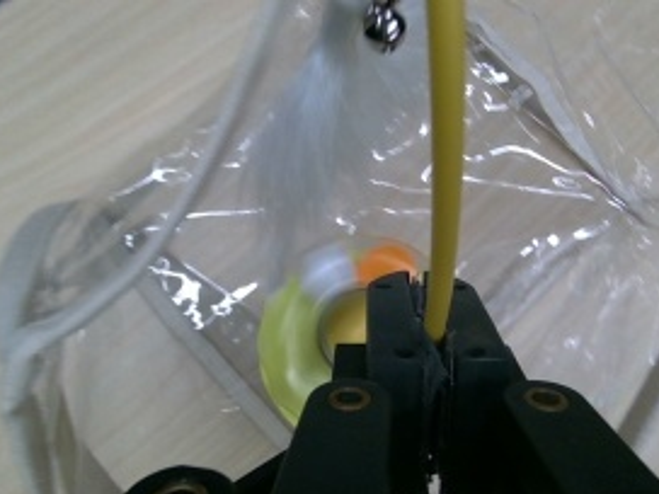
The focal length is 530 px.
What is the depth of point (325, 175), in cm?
30.2
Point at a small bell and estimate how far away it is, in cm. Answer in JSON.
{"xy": [391, 39], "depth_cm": 30.4}
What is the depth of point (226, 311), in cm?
28.8
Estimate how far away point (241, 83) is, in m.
0.303
